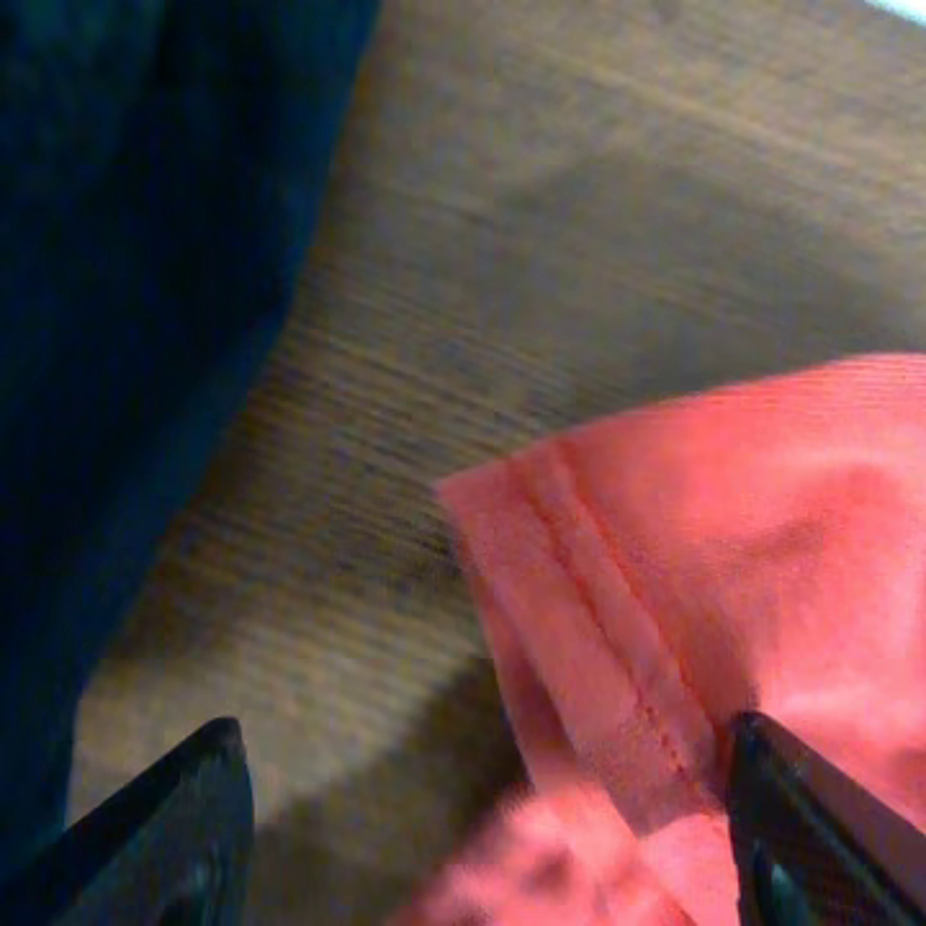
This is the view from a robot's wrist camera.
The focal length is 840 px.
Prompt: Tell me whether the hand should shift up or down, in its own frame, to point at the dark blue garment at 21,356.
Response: up

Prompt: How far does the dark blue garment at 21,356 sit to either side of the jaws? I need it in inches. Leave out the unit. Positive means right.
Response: -1.9

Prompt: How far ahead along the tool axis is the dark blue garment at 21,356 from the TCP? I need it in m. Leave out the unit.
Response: 0.012

